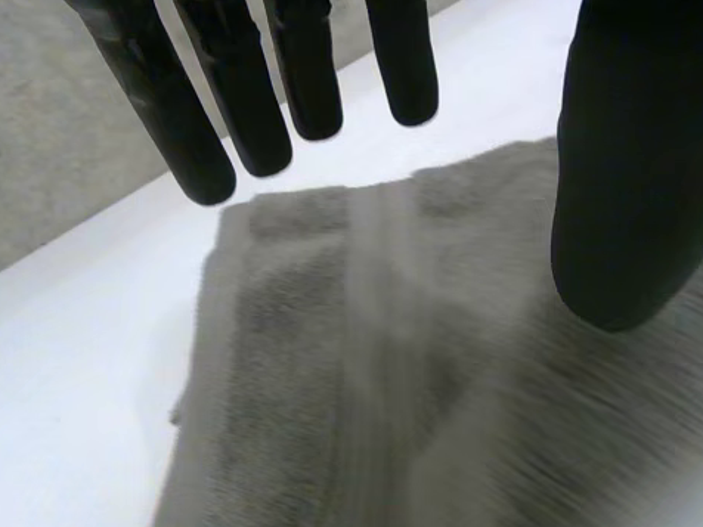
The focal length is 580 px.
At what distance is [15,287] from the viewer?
56.2 cm

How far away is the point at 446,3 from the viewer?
0.799m

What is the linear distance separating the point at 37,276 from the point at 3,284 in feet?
0.147

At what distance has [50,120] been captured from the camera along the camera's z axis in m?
0.610

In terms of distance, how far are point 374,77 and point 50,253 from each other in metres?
0.393

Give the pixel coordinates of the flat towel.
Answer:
(362, 391)

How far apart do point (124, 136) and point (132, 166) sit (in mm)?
33

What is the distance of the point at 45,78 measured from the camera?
0.597 meters

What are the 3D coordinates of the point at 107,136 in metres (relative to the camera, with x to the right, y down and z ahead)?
(-0.262, -0.137, 0.639)

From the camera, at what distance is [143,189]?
655mm

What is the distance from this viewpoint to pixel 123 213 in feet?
2.016

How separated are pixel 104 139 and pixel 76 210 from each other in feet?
0.270

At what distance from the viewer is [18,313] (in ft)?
1.662

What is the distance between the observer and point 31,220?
626 mm

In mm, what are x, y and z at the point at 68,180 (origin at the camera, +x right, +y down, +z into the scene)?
(-299, -88, 633)
